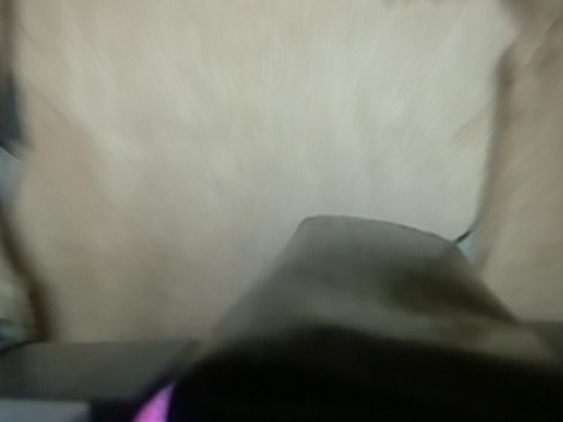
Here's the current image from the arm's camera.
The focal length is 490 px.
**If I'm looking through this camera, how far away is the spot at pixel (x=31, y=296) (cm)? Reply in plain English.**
Measured from the camera, the spot at pixel (x=31, y=296) is 11.0 cm away.

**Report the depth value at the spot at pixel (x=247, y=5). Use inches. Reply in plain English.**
The estimated depth of the spot at pixel (x=247, y=5) from the camera is 4.1 in.

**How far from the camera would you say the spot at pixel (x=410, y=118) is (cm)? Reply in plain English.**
In this image, the depth of the spot at pixel (x=410, y=118) is roughly 10.7 cm.

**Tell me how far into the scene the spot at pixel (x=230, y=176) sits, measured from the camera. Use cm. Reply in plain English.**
In camera coordinates, the spot at pixel (x=230, y=176) has a depth of 10.9 cm.

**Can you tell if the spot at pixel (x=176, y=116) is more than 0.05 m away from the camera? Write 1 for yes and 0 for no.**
1

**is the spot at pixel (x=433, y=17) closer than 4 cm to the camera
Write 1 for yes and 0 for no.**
0

